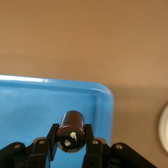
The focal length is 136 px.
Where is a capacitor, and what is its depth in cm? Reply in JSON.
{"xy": [71, 130], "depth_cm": 13.3}
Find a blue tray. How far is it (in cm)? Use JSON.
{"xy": [19, 105], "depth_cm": 28.1}
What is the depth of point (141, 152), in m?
0.307
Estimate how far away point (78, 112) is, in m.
0.176
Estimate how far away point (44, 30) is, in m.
0.285
